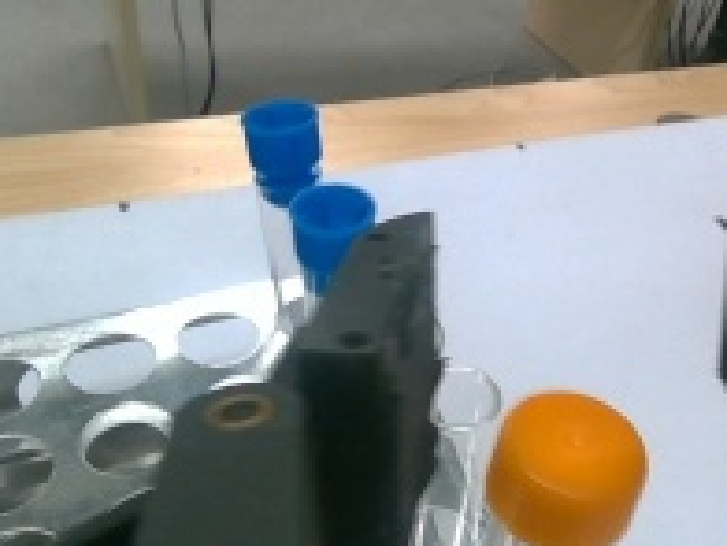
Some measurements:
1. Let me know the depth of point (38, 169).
It's about 42.2 cm away.
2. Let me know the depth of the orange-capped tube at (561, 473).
It's about 9.9 cm away.
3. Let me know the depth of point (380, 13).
It's about 236.4 cm away.
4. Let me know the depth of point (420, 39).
It's about 222.5 cm away.
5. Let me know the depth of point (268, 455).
It's about 6.9 cm away.
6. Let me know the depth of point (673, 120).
It's about 51.0 cm away.
